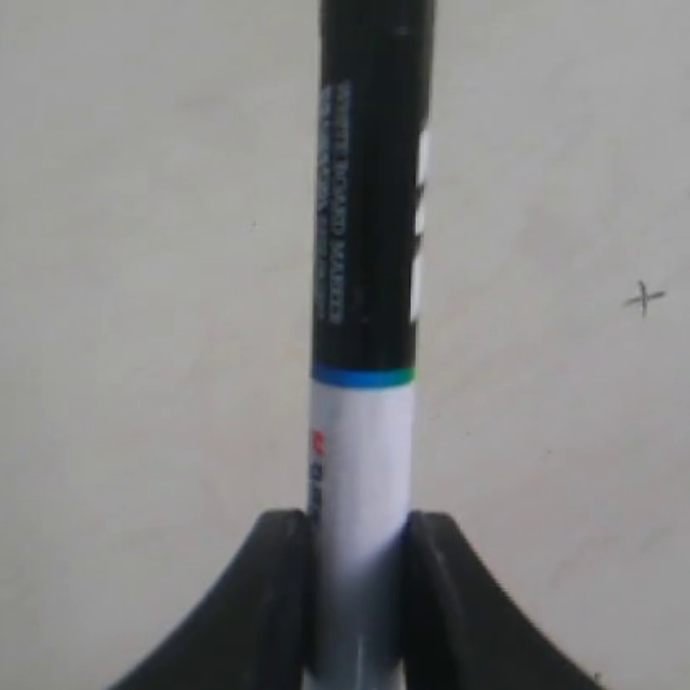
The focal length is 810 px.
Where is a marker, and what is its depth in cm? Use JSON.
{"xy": [375, 94], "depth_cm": 9.6}
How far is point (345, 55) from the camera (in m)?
0.10
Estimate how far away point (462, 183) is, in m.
0.21
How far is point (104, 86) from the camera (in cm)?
23.6
